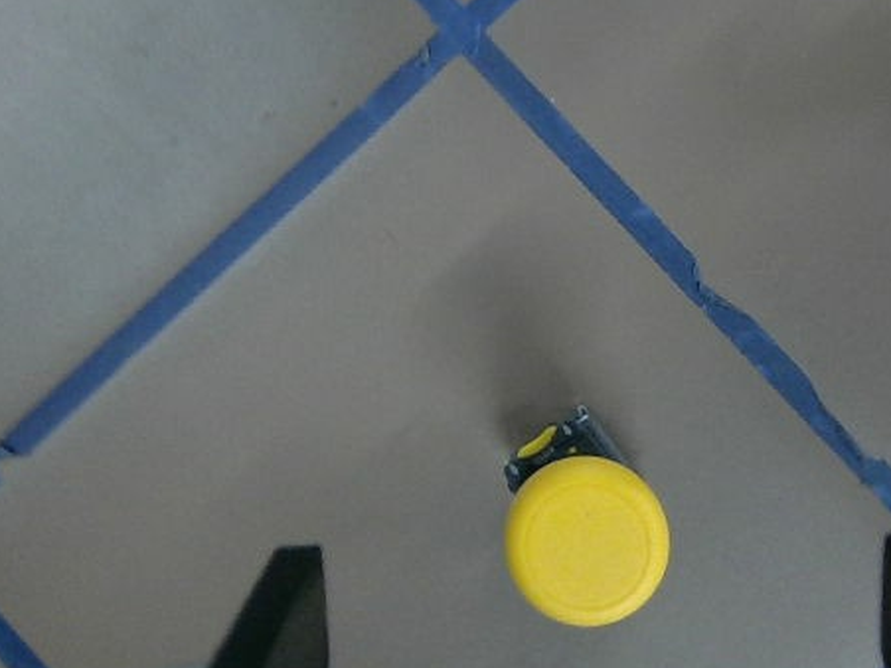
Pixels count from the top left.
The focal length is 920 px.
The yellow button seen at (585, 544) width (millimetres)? My estimate is 42 mm.
